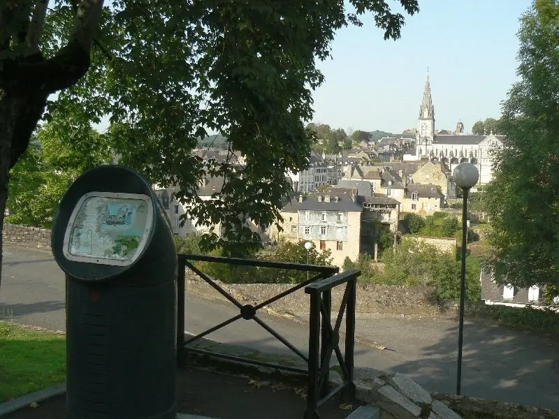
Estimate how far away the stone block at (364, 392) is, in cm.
529.7
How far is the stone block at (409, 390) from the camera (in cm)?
555.9
